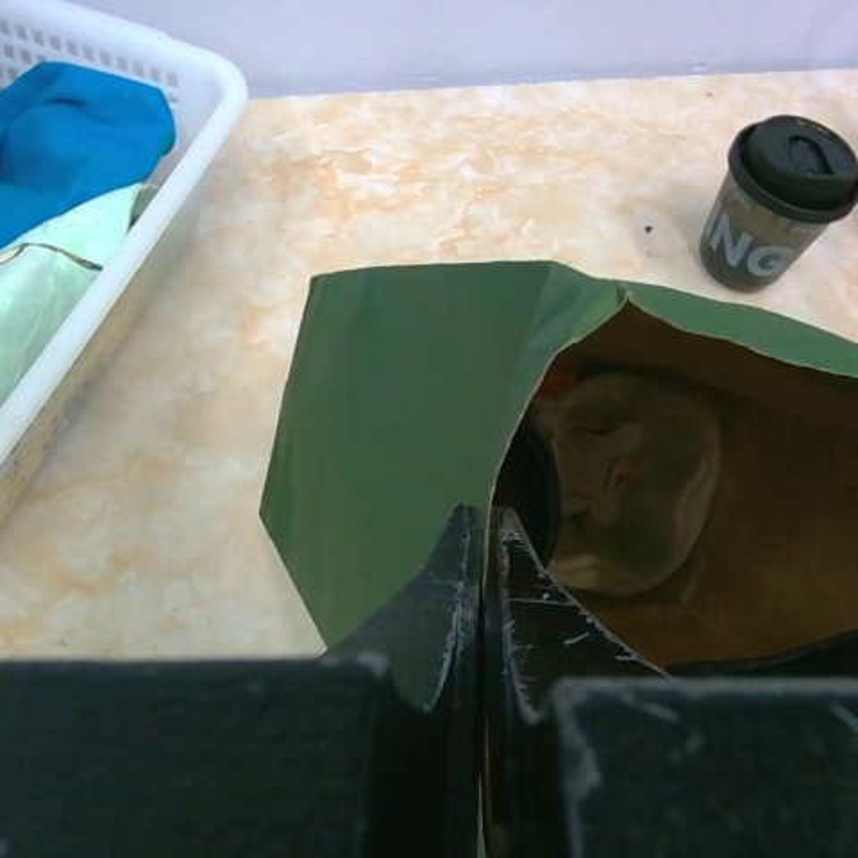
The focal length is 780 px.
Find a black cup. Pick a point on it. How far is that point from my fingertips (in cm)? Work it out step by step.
Where the fingertips would meet: pixel (484, 530), depth ≈ 14.9 cm
Black cup: pixel (790, 192), depth ≈ 48.1 cm
Forward = object depth - fingertip depth = 48.1 - 14.9 = 33.2 cm
Right of the fingertips ≈ 19.2 cm
Down from the fingertips ≈ -16.8 cm
Total distance = √(forward² + right² + down²) = √(33.2² + 19.2² + (-16.8)²) = 41.9 cm
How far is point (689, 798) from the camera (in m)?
0.030
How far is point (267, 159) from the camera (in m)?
0.559
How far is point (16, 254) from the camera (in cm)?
34.8
